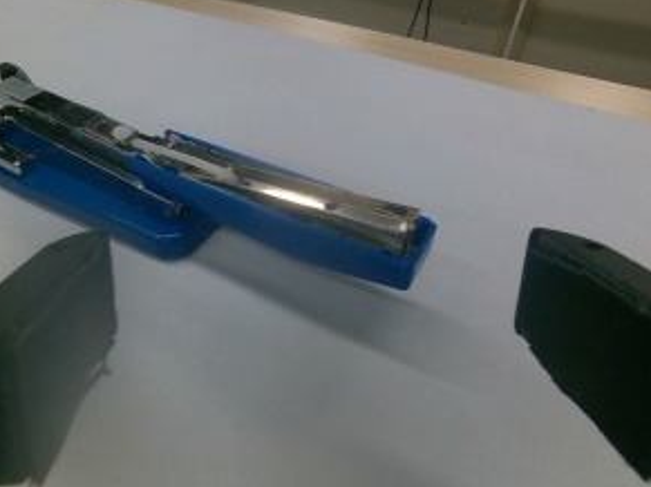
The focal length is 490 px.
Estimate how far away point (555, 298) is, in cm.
8.1
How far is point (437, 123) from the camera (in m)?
0.267
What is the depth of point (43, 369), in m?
0.069
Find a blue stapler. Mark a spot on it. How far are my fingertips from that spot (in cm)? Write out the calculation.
Where the fingertips would meet: pixel (310, 248), depth ≈ 11.2 cm
Blue stapler: pixel (153, 188), depth ≈ 18.7 cm
Forward = object depth − fingertip depth = 18.7 − 11.2 = 7.5 cm
Right of the fingertips ≈ -5.5 cm
Down from the fingertips ≈ -1.9 cm
Distance = √(forward² + right² + down²) = √(7.5² + (-5.5)² + (-1.9)²) = 9.5 cm
